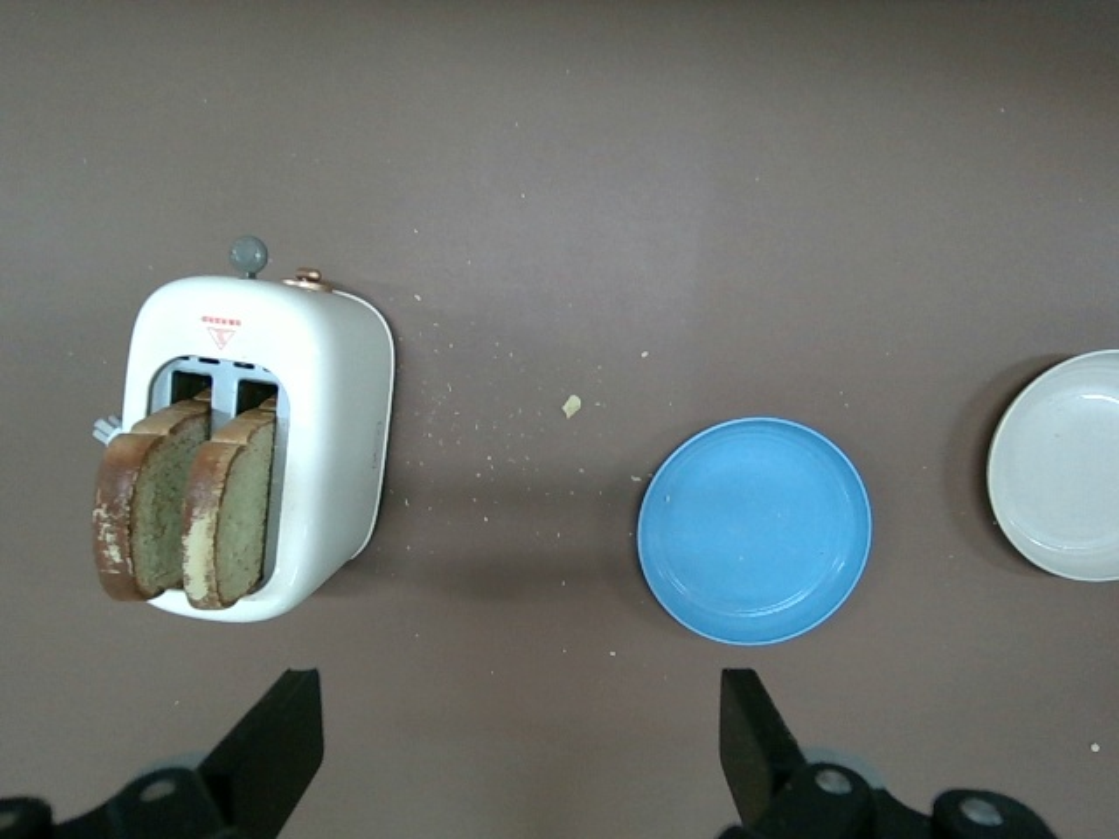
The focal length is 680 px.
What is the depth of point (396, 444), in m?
0.58
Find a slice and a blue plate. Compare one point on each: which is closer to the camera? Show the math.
Slice: at (145, 464), depth ≈ 36.3 cm
Blue plate: at (756, 511), depth ≈ 58.8 cm
Comparison: 36.3 < 58.8
Answer: slice
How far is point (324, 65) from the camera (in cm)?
54.6
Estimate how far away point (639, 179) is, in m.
0.56
